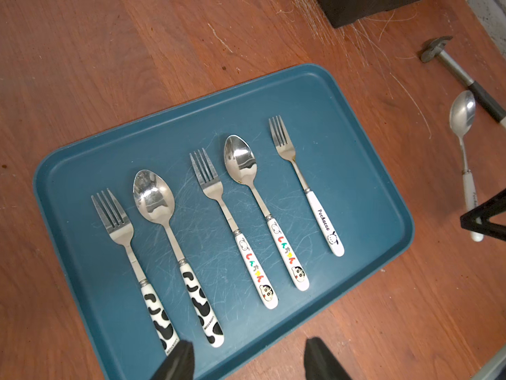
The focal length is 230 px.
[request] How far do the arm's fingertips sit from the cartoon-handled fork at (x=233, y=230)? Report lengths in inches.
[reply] ~6.5 in
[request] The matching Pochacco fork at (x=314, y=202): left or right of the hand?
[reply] right
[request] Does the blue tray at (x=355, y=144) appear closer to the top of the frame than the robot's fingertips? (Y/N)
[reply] Y
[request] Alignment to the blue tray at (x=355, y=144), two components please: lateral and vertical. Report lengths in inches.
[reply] right: 5.5 in, up: 0.8 in
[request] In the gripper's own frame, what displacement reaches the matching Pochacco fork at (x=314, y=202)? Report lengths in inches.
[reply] right: 2.9 in, down: 1.2 in, forward: 7.5 in
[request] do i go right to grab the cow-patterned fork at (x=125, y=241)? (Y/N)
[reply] N
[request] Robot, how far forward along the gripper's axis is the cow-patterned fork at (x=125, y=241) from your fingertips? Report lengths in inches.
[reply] ~5.3 in
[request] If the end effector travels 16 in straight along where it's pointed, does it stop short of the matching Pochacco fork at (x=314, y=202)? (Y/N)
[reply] N
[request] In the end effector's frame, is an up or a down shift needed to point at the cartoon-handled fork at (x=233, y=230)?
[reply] down
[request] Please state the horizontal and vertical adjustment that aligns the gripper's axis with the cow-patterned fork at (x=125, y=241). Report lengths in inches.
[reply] left: 5.1 in, down: 1.8 in
